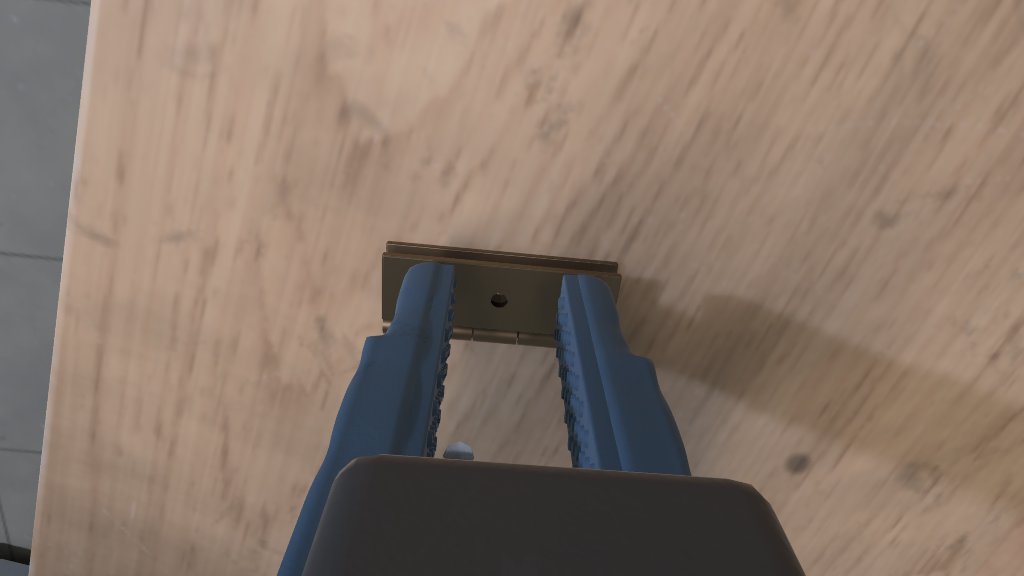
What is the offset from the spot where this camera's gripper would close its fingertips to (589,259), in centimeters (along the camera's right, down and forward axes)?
(2.3, -1.1, 2.6)

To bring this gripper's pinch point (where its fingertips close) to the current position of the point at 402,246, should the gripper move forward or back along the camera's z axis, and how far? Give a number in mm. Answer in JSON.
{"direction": "forward", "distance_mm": 22}

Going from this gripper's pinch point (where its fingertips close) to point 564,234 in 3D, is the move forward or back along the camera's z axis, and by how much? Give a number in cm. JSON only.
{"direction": "forward", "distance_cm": 2.3}

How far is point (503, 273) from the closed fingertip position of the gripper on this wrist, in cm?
1.9

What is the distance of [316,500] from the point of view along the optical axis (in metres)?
0.09

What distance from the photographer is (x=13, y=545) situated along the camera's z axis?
139.3 centimetres

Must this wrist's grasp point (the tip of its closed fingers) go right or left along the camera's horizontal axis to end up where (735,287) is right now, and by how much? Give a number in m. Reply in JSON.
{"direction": "right", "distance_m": 0.065}

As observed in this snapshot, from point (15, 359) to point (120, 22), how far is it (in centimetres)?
131.3

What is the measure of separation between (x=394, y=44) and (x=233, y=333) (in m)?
0.10

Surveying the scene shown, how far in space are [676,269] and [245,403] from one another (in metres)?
0.14

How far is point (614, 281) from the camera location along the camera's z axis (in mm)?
188

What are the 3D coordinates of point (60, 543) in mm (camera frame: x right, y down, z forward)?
(-152, 86, 236)

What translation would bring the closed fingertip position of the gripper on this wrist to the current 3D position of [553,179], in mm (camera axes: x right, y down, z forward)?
(12, -32, 17)

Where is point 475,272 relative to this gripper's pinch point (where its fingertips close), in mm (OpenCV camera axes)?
(-8, -7, 18)

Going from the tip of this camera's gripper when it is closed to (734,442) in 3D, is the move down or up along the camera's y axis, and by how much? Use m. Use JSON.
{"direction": "down", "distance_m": 0.046}

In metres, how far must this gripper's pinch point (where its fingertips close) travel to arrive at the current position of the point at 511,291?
0.02

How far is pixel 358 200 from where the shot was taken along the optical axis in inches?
7.37

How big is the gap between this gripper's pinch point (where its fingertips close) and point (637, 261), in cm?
4.6

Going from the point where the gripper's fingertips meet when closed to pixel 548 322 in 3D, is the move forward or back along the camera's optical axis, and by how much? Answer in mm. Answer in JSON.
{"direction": "forward", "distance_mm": 26}

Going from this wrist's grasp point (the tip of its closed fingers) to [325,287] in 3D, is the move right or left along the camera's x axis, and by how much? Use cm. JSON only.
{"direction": "left", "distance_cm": 5.1}
